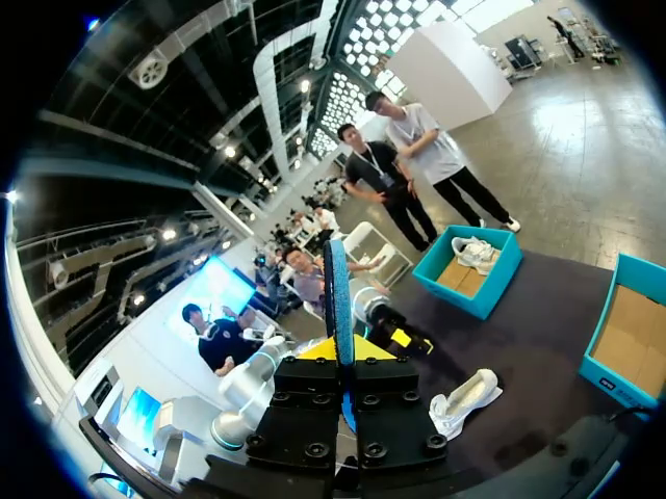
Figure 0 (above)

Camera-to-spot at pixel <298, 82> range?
14.3 feet
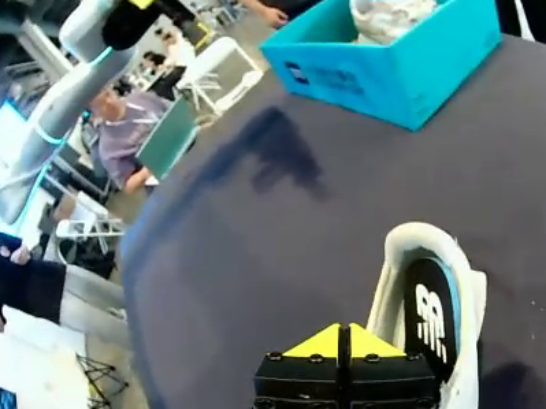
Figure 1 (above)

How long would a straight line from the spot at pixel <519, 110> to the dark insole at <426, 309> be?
1.0 feet
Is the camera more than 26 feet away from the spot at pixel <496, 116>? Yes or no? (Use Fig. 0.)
no
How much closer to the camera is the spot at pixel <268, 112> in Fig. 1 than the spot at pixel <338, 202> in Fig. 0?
19.9 feet
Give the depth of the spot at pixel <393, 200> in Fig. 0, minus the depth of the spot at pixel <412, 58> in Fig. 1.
5.9 feet
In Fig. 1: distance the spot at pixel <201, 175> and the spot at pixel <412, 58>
1.7 feet
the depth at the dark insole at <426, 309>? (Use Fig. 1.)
0.6 feet
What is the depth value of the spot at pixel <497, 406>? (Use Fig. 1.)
0.5 feet
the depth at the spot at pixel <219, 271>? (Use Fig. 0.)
6.9 feet
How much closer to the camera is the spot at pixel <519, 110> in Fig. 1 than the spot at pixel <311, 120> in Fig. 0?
18.7 feet
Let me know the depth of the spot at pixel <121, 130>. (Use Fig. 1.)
5.0 feet
